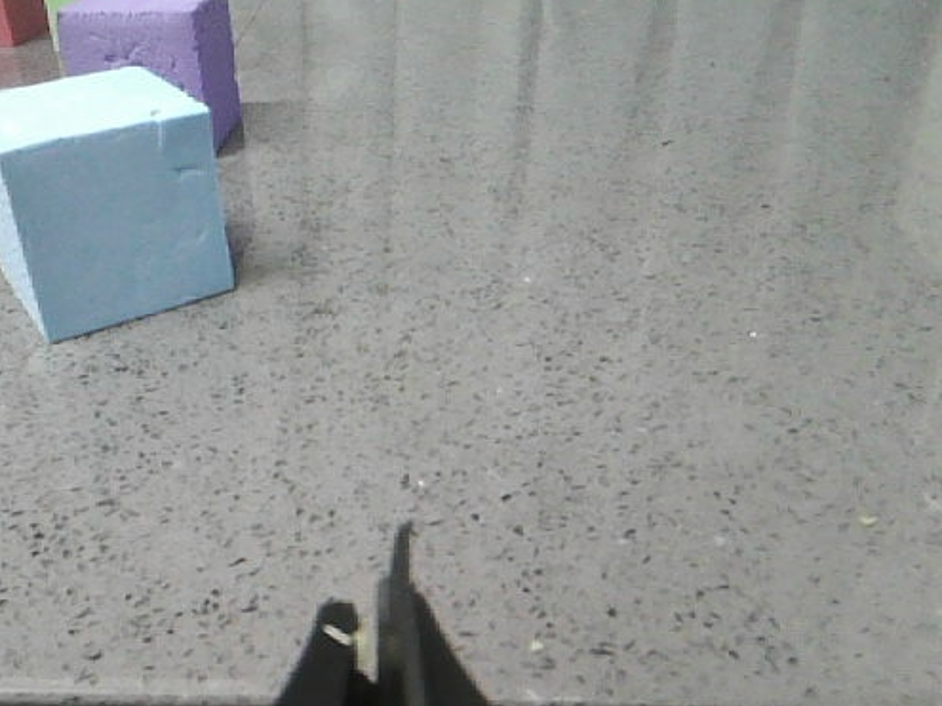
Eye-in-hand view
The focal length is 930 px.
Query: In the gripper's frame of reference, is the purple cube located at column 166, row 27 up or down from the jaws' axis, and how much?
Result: Go 8.3 centimeters up.
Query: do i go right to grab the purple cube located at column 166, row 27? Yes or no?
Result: no
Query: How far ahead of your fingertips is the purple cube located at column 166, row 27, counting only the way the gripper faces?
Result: Around 31.3 centimeters forward.
